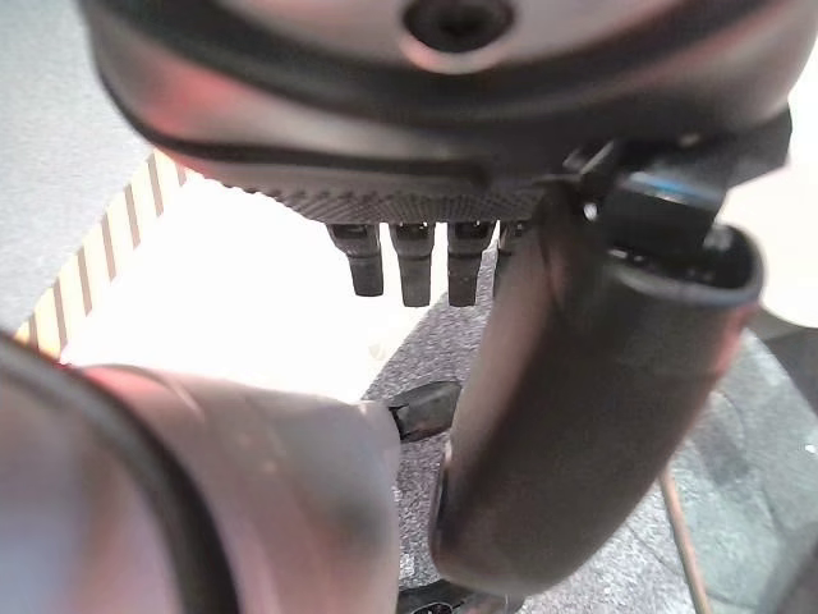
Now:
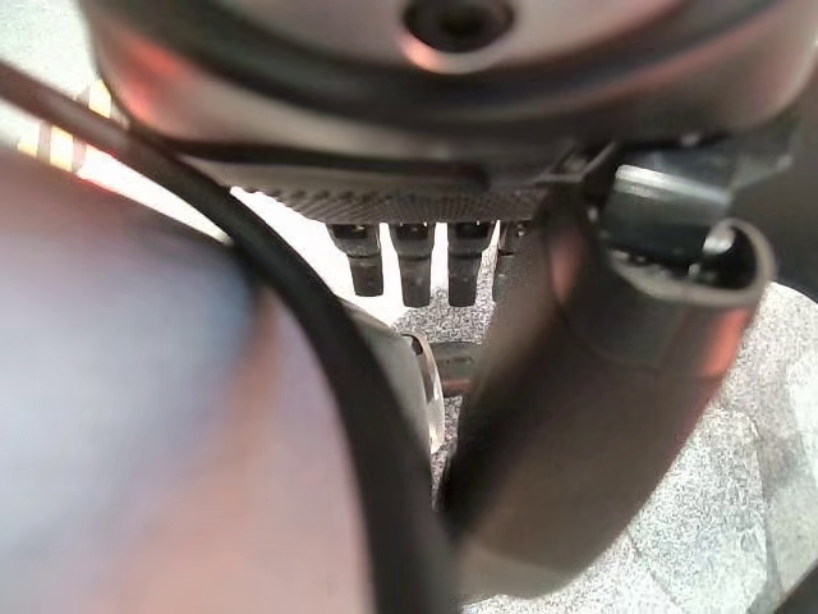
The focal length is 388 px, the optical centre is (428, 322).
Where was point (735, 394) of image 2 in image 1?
hidden
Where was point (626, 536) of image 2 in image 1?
[627, 528]
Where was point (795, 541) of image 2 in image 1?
[800, 502]
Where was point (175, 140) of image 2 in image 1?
on the gripper
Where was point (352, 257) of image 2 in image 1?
on the gripper
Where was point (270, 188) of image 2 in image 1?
on the gripper
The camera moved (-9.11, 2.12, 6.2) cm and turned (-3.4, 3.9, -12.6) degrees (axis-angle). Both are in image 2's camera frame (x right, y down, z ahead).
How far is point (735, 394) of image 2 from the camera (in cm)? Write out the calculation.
In image 1: hidden, so can't triangulate
Depth by eye ≈ 55.6 cm
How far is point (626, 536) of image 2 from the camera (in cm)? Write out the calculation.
In image 1: (627, 528)
Lens distortion: small
Without the rotation = (627, 528) rotated by (3.4, -3.9, 12.6) degrees = (546, 527)
Disparity in x = 546 − 626 = -80 px
Pixels from centre = 546 − 428 = 118 px
Depth = (focal length × move right − pixels from centre × move ahead) / disparity = (388 × (-9.11) − 118 × 6.2) / (-80) = (-3534.68 − 731.6) / (-80) = -4266.28 / (-80) = 53.3 cm
